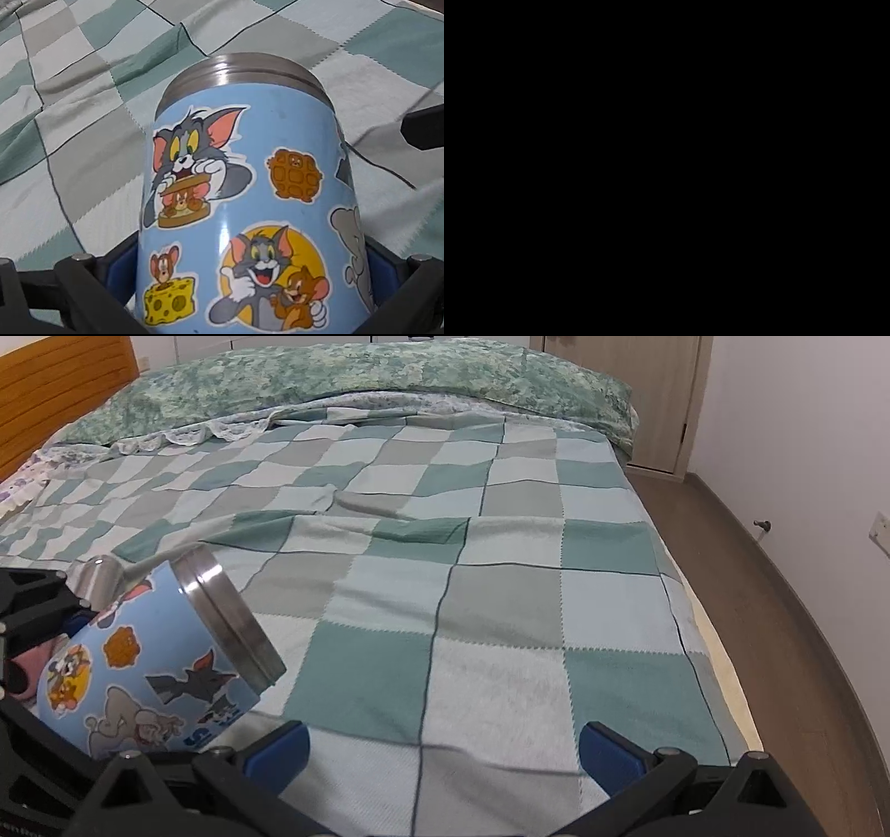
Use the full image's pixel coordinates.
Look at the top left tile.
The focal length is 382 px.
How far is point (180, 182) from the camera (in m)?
0.111
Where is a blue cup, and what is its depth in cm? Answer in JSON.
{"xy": [251, 212], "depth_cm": 10.0}
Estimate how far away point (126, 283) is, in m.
0.119
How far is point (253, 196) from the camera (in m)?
0.103
